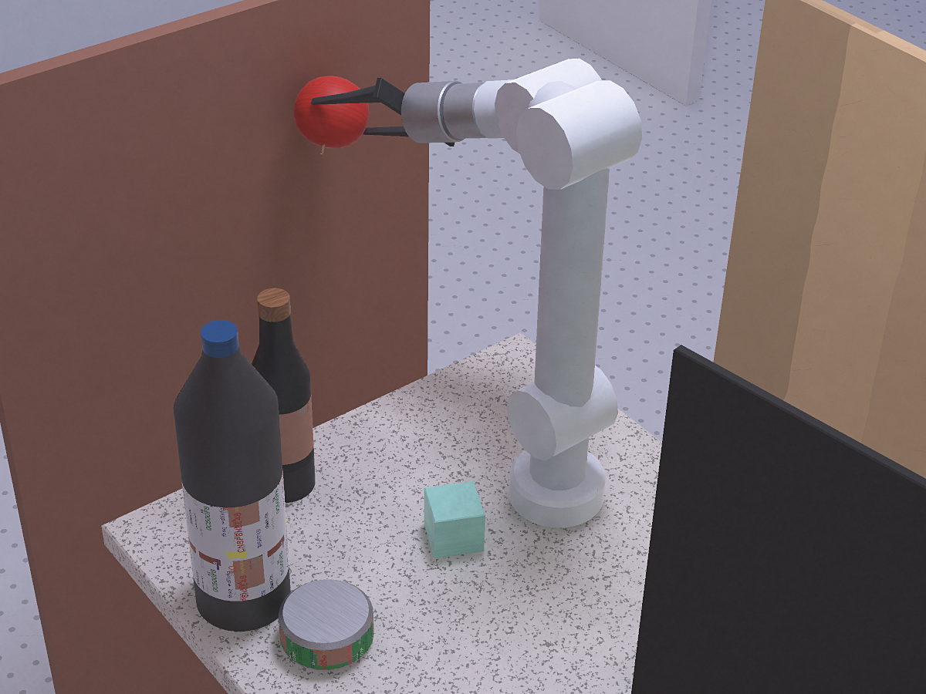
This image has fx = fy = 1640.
the bottle at column 289, row 390 ↔ the can at column 326, row 624 distance - 23 cm
the point at column 651, row 494 ↔ the cube at column 454, row 519 distance - 22 cm
the point at column 652, row 311 ↔ the point at column 827, row 412 distance - 114 cm
the point at column 729, row 357 ↔ the point at column 316, row 587 distance - 83 cm
